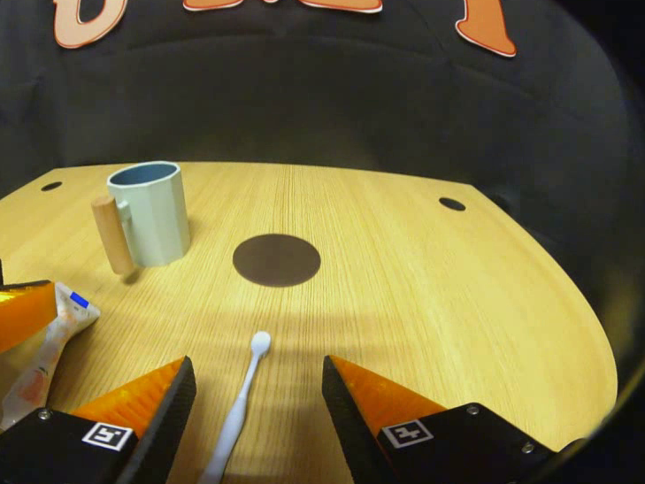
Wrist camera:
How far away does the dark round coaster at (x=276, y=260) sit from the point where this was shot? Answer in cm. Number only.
26.0
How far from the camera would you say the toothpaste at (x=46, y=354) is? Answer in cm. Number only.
9.5
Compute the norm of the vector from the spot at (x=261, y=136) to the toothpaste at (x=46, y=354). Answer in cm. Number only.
50.9
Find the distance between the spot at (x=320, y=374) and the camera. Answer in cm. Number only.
16.3
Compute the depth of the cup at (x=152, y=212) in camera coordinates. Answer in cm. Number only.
20.0
